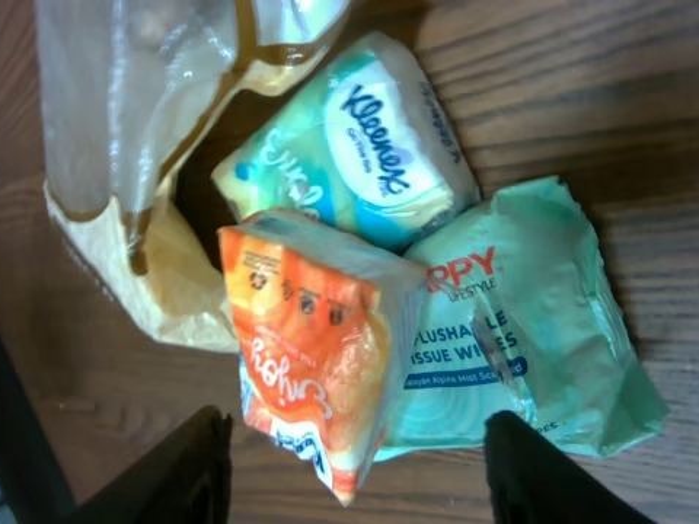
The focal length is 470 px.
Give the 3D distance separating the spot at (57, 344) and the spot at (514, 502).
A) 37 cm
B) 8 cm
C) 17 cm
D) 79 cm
A
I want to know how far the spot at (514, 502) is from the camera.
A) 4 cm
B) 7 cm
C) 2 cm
B
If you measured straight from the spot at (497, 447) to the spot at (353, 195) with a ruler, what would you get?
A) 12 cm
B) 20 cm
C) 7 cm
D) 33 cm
C
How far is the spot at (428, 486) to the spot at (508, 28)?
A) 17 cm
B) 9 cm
A
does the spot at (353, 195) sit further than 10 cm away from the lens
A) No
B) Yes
B
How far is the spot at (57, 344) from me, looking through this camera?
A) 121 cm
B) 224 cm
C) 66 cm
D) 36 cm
D
